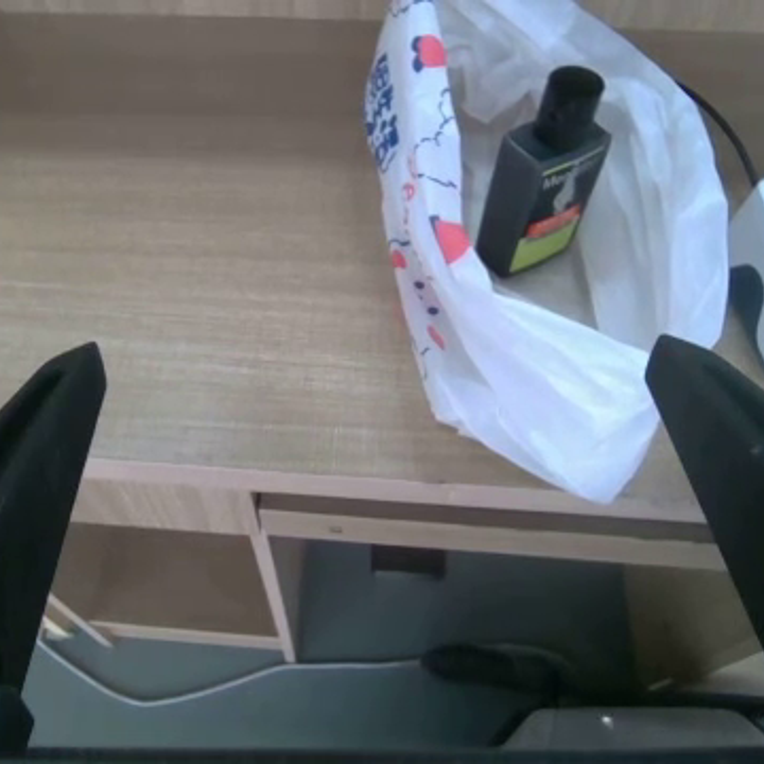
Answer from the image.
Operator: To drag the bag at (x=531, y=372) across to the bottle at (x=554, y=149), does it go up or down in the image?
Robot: Up
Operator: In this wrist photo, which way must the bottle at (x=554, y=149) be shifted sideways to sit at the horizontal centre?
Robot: Left
